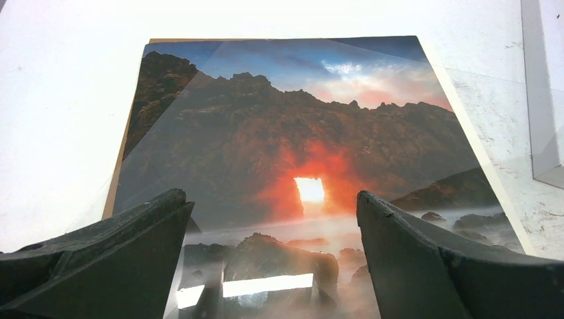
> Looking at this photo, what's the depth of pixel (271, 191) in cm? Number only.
22.4
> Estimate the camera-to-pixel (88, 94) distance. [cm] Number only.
26.6
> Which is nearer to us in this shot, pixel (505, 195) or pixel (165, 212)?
pixel (165, 212)
